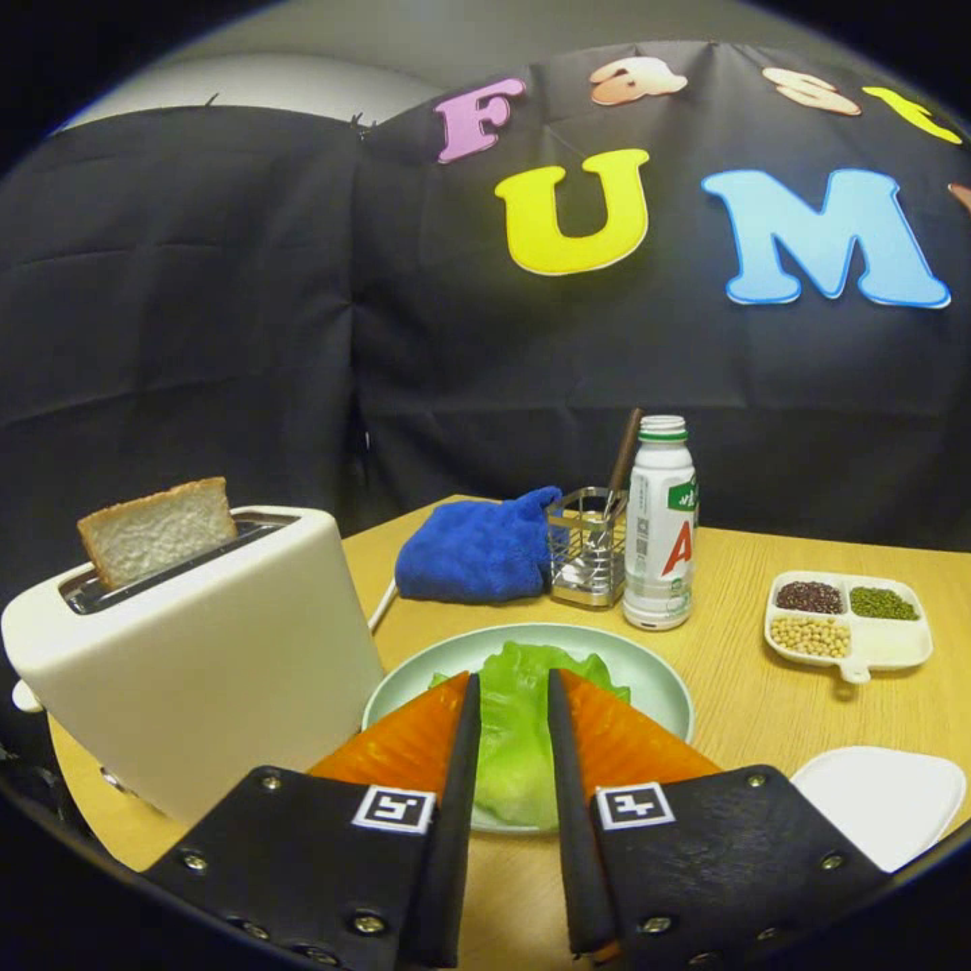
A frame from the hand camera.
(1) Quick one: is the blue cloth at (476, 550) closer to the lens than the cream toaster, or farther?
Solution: farther
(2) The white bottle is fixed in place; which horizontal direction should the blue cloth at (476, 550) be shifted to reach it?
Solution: right
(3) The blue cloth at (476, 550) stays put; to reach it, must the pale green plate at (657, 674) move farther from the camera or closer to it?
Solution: farther
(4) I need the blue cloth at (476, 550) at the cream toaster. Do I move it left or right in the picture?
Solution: left
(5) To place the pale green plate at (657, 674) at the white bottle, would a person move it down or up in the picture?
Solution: up
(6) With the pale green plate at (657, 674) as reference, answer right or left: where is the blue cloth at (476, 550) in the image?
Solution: left
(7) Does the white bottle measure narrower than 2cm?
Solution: No
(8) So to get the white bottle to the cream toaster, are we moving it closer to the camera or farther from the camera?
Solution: closer
